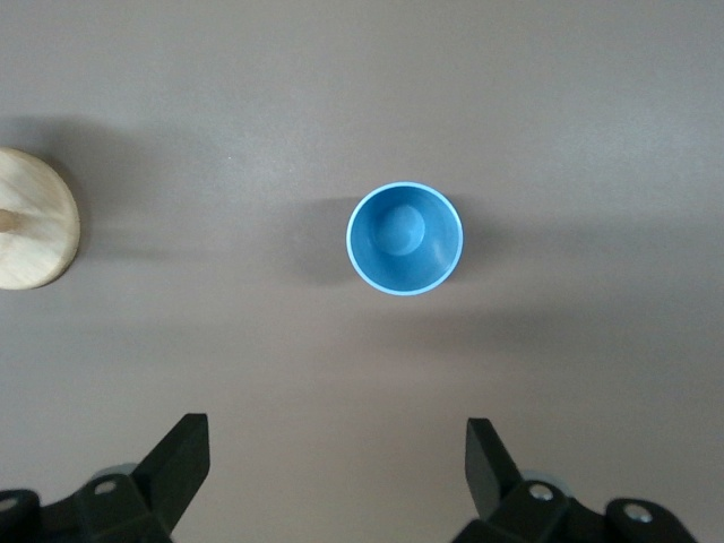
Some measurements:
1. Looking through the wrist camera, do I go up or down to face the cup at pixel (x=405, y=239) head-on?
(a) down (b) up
(b)
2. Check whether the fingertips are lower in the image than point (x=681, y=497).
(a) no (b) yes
(a)
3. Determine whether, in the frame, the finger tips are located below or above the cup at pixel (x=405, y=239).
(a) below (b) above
(a)
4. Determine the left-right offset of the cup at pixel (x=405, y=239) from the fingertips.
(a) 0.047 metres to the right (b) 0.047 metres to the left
(a)
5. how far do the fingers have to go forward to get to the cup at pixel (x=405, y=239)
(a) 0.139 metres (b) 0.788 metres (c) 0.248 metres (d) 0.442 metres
(c)
